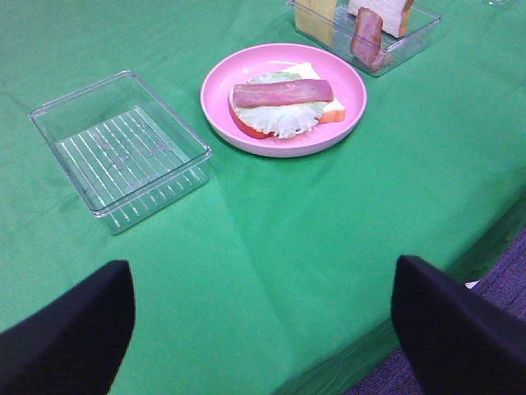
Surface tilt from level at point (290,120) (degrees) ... 15 deg
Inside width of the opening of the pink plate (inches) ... 7.8 in
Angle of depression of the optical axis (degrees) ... 53 deg
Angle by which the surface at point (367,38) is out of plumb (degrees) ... 5 deg
